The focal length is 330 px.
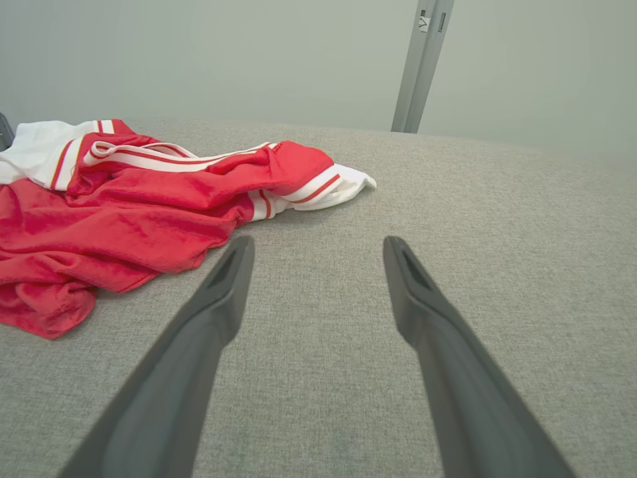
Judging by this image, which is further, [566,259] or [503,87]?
[503,87]

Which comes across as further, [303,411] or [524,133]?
[524,133]

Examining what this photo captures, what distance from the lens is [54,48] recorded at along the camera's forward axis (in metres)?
0.584

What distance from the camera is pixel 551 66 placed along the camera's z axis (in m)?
0.593

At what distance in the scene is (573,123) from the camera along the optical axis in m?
0.661

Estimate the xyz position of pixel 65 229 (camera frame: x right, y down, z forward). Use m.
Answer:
(-0.158, -0.006, 0.195)

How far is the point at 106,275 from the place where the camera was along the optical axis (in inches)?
7.31

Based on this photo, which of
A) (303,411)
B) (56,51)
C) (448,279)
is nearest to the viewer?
(303,411)

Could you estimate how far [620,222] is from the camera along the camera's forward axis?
297 millimetres

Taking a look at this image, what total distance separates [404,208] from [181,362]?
0.810 feet

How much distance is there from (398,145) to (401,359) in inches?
10.54

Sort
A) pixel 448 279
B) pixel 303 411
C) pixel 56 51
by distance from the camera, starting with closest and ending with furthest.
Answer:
1. pixel 303 411
2. pixel 448 279
3. pixel 56 51

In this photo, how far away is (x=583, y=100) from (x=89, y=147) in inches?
32.69

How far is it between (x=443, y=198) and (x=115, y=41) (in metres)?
0.672

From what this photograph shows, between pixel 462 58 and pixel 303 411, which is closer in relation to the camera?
pixel 303 411

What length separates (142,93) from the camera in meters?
0.656

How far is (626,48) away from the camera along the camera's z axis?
22.24 inches

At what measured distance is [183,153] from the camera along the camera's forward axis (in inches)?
11.58

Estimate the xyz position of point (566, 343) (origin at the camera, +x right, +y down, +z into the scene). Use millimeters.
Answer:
(154, 65, 203)

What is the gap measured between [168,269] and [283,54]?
0.572 meters

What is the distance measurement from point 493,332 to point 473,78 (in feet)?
1.912

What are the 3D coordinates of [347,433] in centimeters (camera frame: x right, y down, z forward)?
(1.4, 9.6, 16.1)

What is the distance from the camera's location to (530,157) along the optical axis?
39.4cm
